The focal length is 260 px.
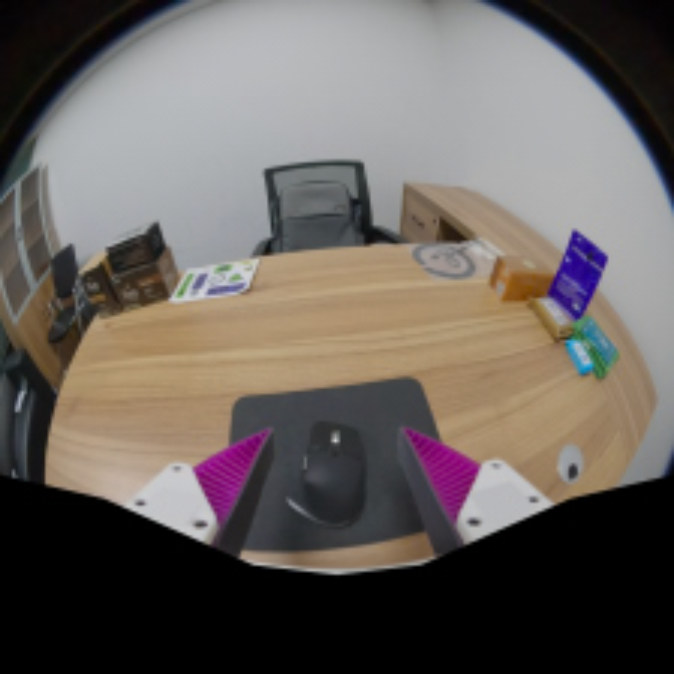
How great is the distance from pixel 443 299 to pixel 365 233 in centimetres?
68.1

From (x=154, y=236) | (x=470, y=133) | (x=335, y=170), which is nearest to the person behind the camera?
(x=154, y=236)

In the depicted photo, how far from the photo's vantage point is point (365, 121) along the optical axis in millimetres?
1157

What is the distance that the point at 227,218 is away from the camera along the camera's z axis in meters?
1.481

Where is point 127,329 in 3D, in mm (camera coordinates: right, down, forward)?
(-460, -14, 439)

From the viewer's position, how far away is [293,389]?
13.61 inches

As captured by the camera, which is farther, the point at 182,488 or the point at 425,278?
the point at 425,278

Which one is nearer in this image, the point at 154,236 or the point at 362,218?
the point at 154,236

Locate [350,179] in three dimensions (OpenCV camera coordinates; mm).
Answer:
(56, -664, 974)

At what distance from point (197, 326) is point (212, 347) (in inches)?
2.92

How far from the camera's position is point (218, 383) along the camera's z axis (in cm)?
35.2

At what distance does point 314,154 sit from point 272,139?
27.6 cm

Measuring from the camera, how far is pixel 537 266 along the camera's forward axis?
452 millimetres

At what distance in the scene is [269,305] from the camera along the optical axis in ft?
1.551

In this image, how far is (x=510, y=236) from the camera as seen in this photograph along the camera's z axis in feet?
2.449

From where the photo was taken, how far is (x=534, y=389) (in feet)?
1.068

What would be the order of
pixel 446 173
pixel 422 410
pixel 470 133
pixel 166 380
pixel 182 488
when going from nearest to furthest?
pixel 182 488, pixel 422 410, pixel 166 380, pixel 470 133, pixel 446 173

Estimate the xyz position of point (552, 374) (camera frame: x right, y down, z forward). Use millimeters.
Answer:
(378, 68, 341)

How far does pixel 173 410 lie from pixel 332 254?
18.82 inches

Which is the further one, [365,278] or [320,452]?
[365,278]

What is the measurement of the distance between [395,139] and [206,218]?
130.5 centimetres

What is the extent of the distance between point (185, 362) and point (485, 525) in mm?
438

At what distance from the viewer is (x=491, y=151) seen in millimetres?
953
